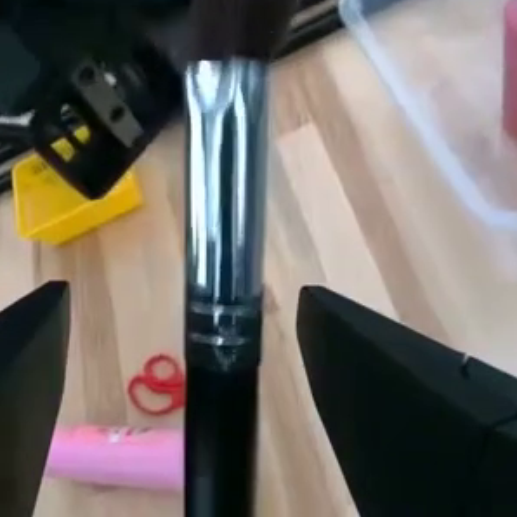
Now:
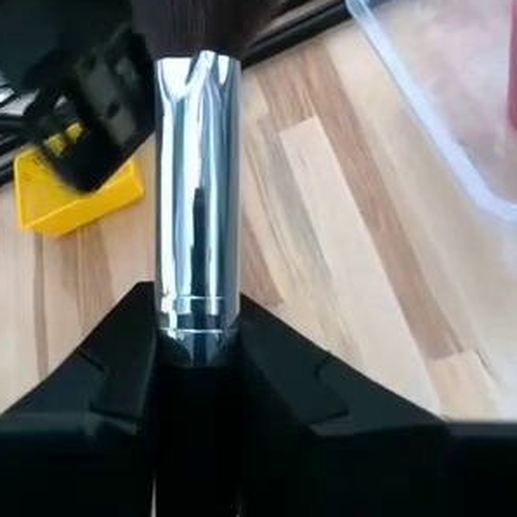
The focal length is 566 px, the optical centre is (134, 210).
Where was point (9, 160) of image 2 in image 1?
[7, 169]
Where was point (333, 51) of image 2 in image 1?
[329, 59]
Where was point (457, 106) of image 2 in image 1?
[452, 113]
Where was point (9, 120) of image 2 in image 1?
[8, 129]
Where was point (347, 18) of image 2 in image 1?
[341, 26]
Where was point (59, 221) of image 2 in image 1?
[59, 229]
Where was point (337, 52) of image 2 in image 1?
[332, 60]
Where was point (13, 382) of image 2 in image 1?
hidden
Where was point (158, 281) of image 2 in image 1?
moved
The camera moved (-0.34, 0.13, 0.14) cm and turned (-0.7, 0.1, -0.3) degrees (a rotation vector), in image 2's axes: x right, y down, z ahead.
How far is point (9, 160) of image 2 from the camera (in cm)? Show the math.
In image 1: (7, 169)
Lens distortion: small
Without the rotation = (7, 169) rotated by (0.7, -0.1, 0.3) degrees = (6, 161)
Parallax in x = 6 - 9 = -3 px, too small to triangulate
Estimated depth ≈ 77.9 cm
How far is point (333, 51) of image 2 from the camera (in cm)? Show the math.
In image 1: (329, 59)
Lens distortion: small
Without the rotation = (329, 59) rotated by (0.7, -0.1, 0.3) degrees = (329, 53)
Parallax in x = 329 - 333 = -4 px, too small to triangulate
Estimated depth ≈ 62.0 cm
